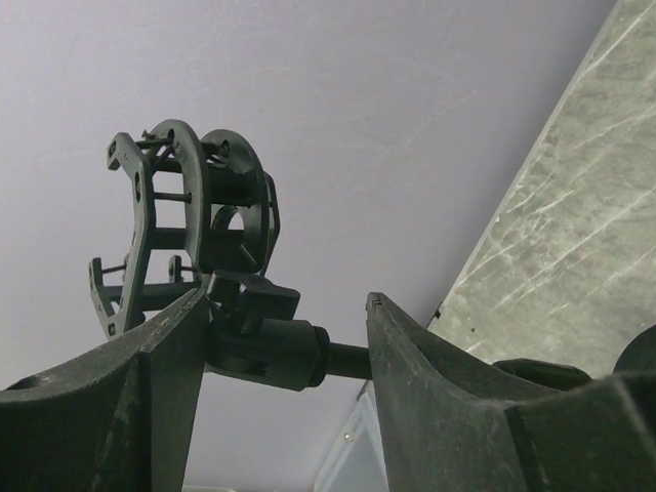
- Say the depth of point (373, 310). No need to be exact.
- 5 inches
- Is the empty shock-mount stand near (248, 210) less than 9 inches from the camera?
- yes
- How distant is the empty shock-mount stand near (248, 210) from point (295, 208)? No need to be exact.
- 11 inches
